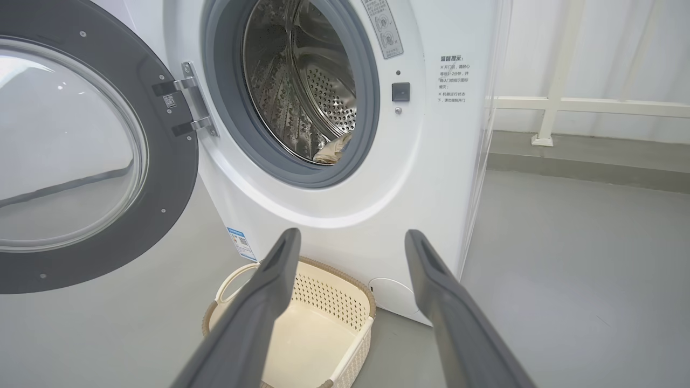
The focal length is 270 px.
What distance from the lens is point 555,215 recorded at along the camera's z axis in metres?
0.81

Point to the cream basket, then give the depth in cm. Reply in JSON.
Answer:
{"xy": [302, 334], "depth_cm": 60.0}

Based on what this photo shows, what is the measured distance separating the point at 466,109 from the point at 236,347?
12.48 inches

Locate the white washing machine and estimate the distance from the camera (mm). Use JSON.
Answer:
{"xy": [431, 178], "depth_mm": 356}

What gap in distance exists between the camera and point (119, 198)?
1.551 feet

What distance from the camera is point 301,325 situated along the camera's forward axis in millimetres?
622

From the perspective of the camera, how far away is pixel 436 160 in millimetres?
339

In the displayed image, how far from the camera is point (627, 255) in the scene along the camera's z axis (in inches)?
25.48

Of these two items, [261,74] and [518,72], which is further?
[518,72]

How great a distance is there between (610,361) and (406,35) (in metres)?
0.66

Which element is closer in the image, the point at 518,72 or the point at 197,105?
the point at 197,105

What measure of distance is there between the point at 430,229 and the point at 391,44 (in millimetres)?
253

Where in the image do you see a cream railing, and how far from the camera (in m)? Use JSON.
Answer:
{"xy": [587, 105], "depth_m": 0.935}

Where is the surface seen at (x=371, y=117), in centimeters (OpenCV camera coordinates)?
(3.8, -13.6, 36.5)

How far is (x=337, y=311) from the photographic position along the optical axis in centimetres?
59.6

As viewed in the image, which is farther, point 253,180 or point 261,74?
point 261,74

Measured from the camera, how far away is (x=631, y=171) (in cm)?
85.1

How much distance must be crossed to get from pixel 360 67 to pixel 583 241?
78.8 cm

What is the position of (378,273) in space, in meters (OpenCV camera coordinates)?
(0.069, 0.116, 0.524)

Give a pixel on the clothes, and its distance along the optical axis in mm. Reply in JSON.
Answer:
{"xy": [332, 150], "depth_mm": 605}

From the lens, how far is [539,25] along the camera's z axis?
91.9cm
